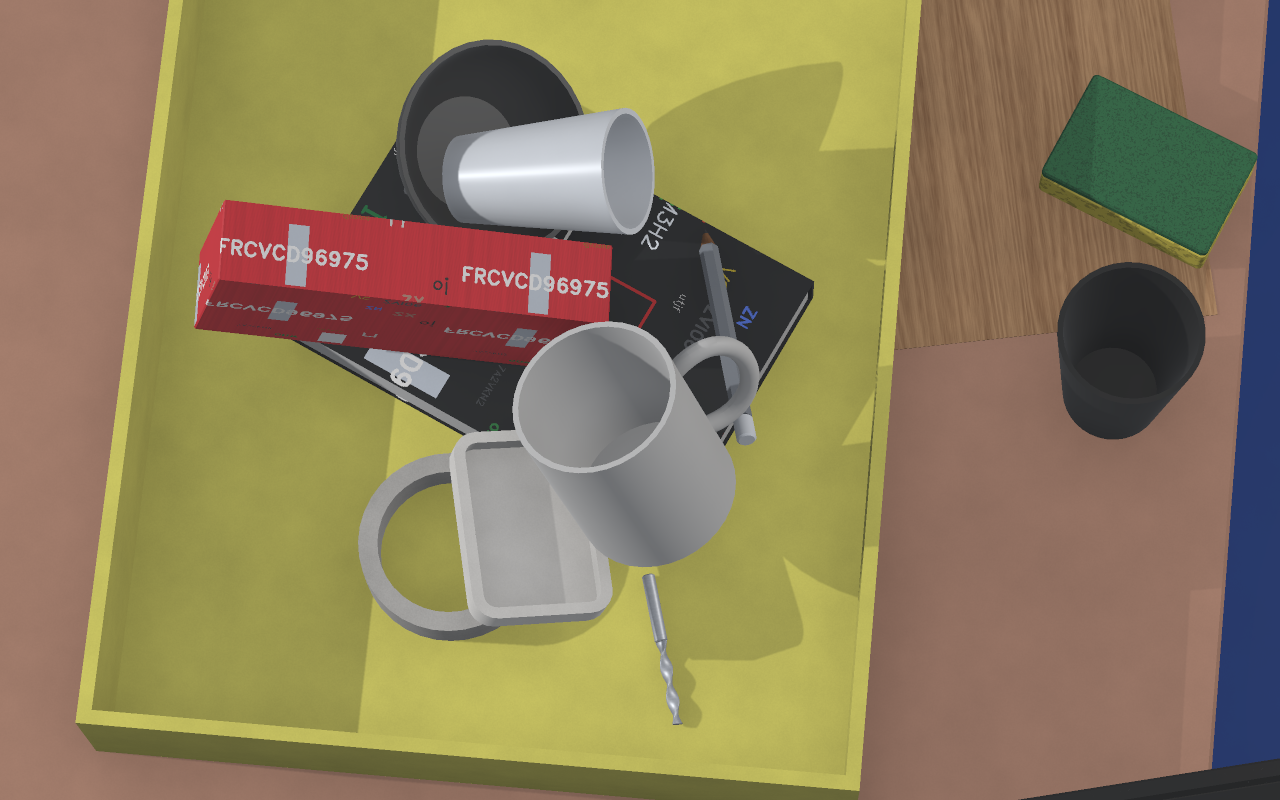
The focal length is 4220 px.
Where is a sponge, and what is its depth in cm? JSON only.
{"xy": [1147, 171], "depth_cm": 226.6}
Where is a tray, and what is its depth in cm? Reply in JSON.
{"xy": [520, 539], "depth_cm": 219.7}
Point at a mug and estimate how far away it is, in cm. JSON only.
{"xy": [609, 415], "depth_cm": 219.1}
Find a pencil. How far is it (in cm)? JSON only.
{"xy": [724, 329], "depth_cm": 221.2}
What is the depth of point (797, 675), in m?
2.223
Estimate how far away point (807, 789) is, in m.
2.142
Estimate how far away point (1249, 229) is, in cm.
228.9
